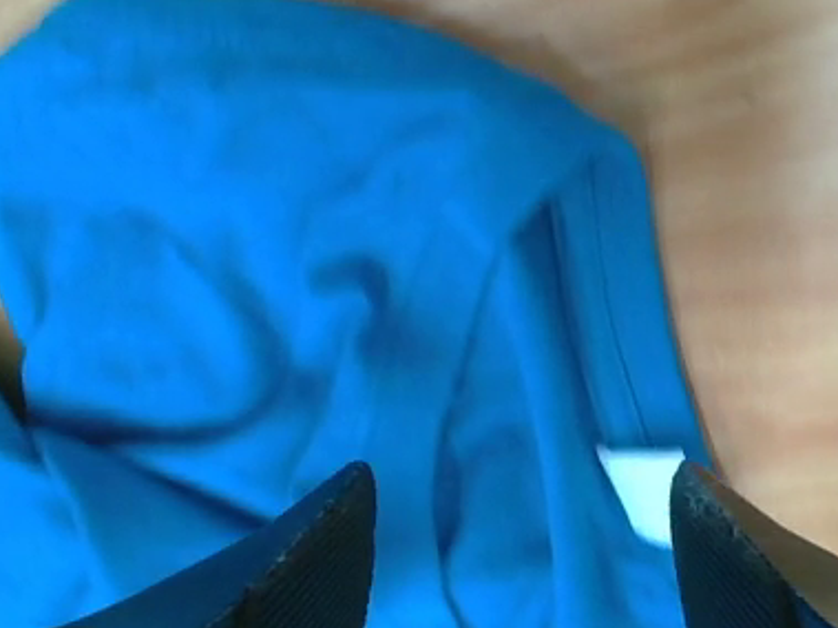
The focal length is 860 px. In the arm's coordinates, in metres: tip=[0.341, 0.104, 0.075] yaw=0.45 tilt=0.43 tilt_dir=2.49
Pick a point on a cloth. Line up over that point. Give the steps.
Cloth: at (297, 239)
Where the gripper would land: (571, 357)
Offset right in the picture ≈ -0.063 m
Offset up in the picture ≈ 0.024 m
Picture right, in the arm's axes = (cos(yaw), sin(yaw)) = (cos(0.45), sin(0.45)) = (0.900, 0.435)
Picture up, in the arm's axes = (-sin(yaw), cos(yaw)) = (-0.435, 0.900)
Move = offset right · picture right + offset up · picture up = -0.063 · (0.900, 0.435) + 0.024 · (-0.435, 0.900) = (-0.067, -0.006) m
Target = tip + move = (0.341, 0.104) + (-0.067, -0.006) = (0.274, 0.098) m
Distance to move = √((-0.067)² + (-0.006)²) = 0.067 m
Lined up before the move (within 0.02 m)? 0.067 ≥ 0.02, so no
